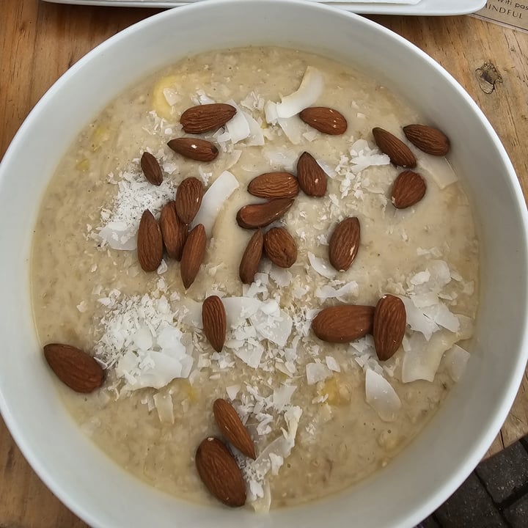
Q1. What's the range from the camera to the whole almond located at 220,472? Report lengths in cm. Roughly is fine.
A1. 28 centimetres, roughly.

